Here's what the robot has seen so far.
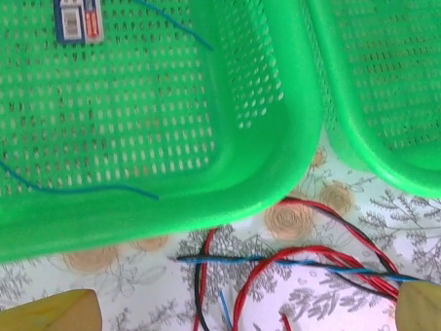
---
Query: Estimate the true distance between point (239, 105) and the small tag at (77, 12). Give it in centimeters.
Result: Around 14.9 centimeters
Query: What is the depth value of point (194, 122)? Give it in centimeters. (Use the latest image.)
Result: Around 29.7 centimeters
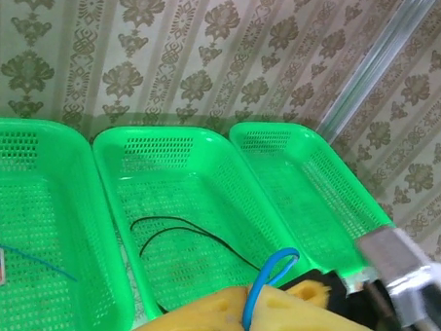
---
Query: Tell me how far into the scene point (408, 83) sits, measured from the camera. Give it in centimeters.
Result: Around 82.1 centimeters
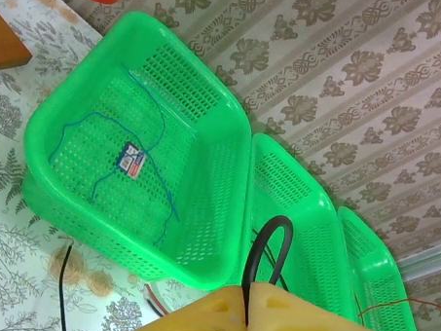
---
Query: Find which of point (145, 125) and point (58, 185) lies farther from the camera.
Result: Point (145, 125)
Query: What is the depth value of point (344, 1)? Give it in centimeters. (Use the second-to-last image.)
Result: Around 71.9 centimeters
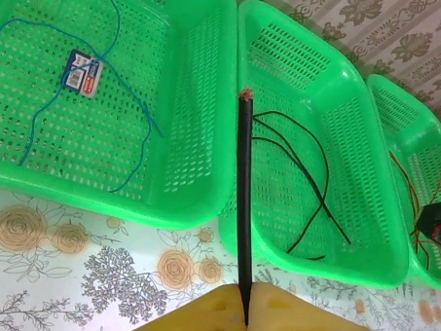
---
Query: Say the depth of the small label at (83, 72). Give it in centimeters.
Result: Around 41.4 centimeters
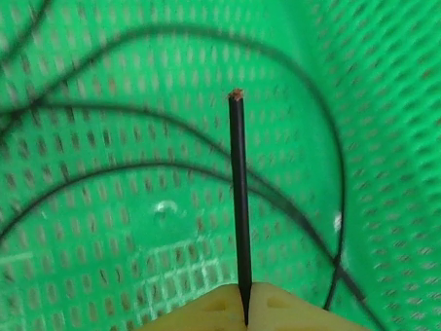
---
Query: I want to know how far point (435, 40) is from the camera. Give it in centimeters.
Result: Around 15.8 centimeters
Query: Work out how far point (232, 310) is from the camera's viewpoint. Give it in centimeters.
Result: Around 7.8 centimeters
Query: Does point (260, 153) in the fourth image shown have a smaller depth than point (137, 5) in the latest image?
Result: Nope
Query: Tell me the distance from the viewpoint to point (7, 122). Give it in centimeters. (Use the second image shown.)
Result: Around 56.3 centimeters
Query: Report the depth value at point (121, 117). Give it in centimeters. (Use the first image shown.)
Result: Around 29.0 centimeters
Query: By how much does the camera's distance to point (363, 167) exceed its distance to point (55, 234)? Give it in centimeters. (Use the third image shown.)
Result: Around 37.7 centimeters
